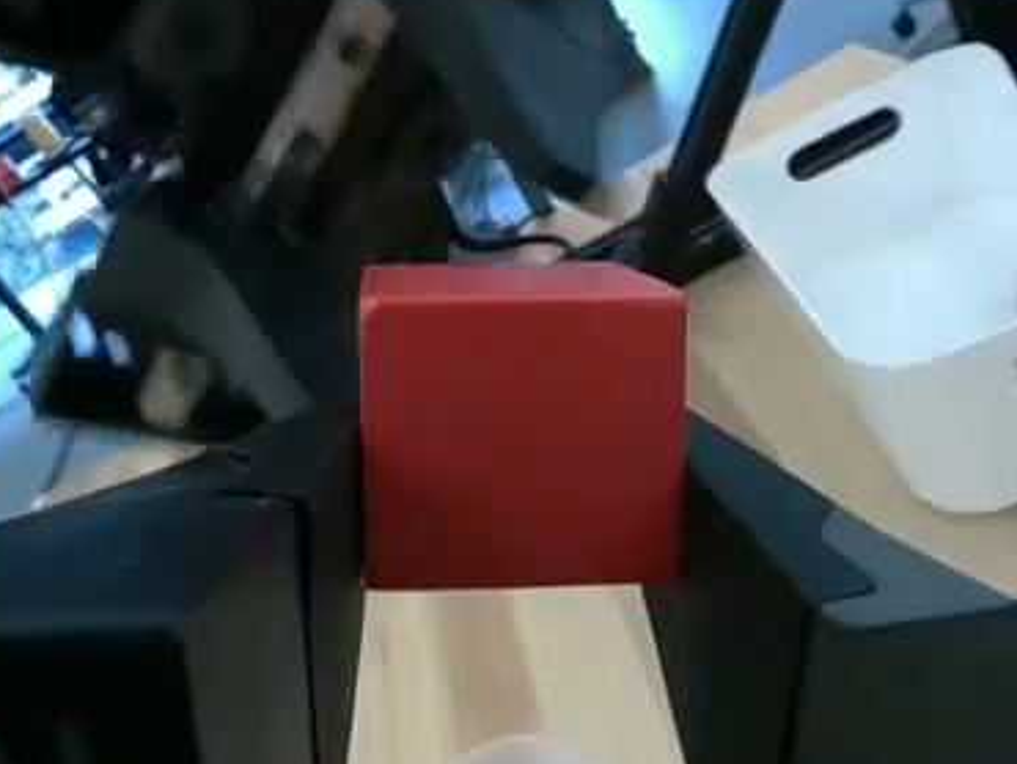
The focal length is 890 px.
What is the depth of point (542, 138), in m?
0.10
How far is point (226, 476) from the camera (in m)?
0.07
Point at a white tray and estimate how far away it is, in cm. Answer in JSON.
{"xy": [955, 309], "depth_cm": 40.0}
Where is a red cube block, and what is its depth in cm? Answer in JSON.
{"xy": [520, 424], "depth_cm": 8.8}
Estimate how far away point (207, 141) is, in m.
0.18
